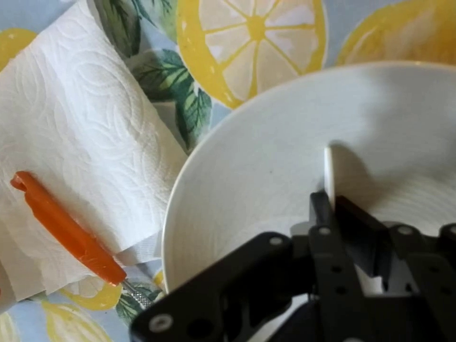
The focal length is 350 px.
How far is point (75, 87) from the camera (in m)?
0.20
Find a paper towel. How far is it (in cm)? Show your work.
Location: (74, 123)
Opposite edges: (23, 49), (113, 254)
Apparent span = √((113 - 23)² + (254 - 49)²) = 224 px
Physical span ≈ 14.0 cm
Distance from the camera = focal length × physical span / apparent span = 350 × 14.0 / 224 = 21.9 cm
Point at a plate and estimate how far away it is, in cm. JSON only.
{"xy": [240, 152], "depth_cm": 16.8}
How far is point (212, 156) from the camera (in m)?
0.17
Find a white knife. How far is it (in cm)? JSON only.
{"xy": [328, 173], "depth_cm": 16.5}
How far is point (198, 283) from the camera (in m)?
0.10
